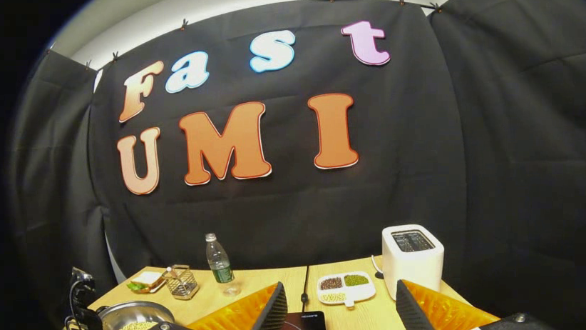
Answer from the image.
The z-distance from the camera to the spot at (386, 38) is 85.1 cm.
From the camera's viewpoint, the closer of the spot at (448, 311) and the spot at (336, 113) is the spot at (448, 311).
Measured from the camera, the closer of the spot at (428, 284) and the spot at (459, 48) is the spot at (428, 284).
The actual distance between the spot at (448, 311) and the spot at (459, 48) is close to 117.6 cm.
